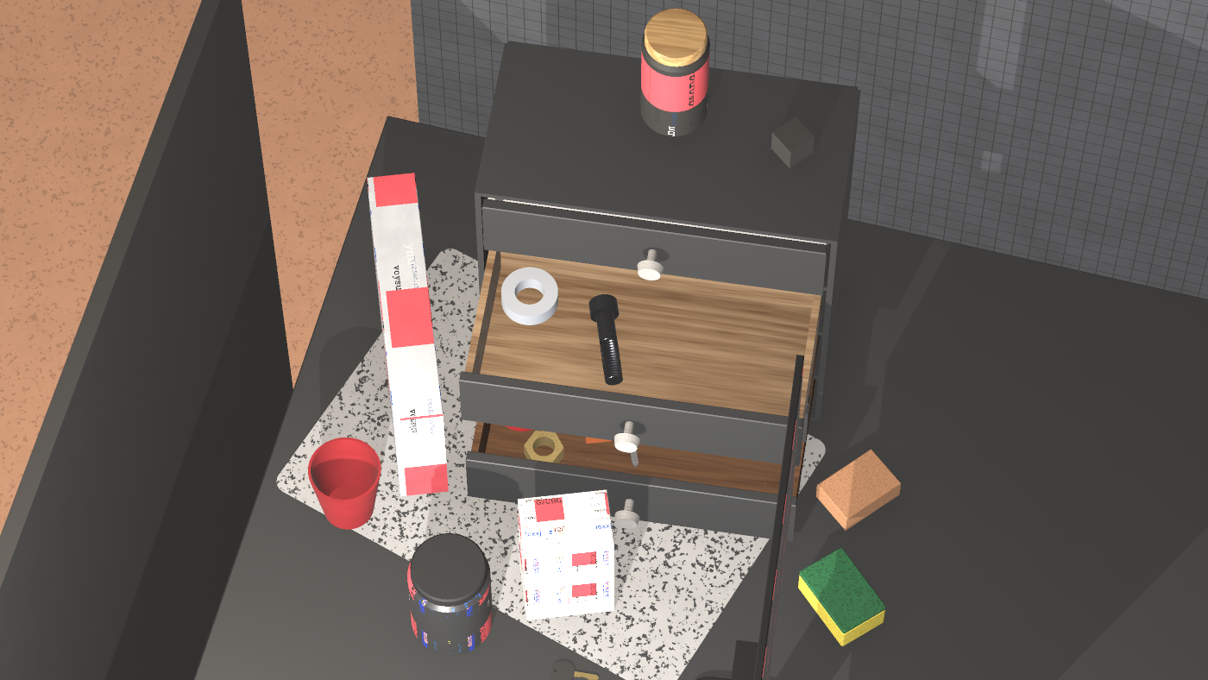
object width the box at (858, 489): 6 centimetres
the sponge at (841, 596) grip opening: 6 centimetres
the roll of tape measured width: 6 centimetres
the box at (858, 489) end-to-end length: 8 centimetres
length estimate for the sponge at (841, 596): 9 centimetres
